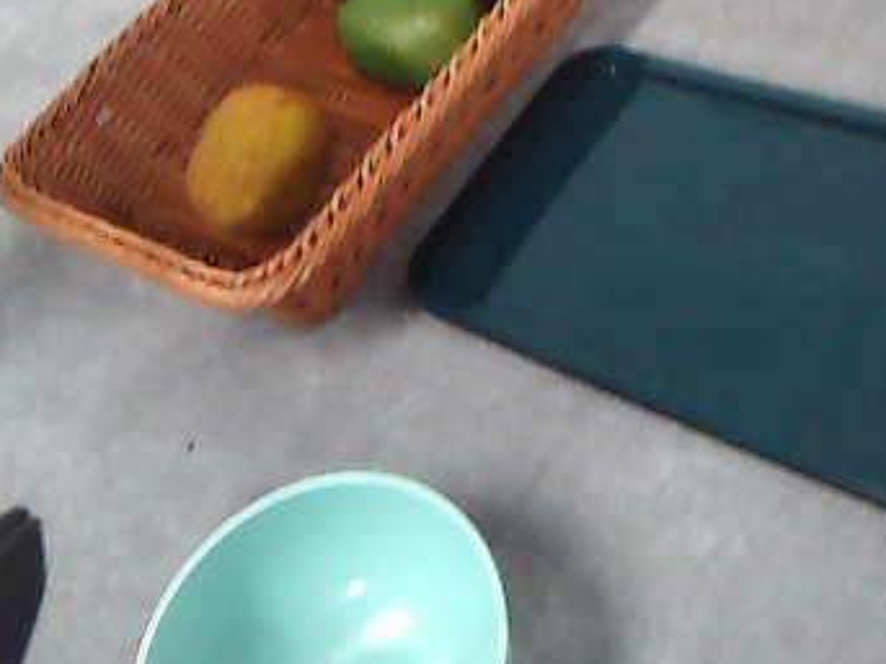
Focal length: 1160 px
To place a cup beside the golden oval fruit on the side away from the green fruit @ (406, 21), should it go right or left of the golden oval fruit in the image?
left
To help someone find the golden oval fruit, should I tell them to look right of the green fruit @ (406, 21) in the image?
no
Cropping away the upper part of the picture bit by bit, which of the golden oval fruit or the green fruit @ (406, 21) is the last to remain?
the golden oval fruit
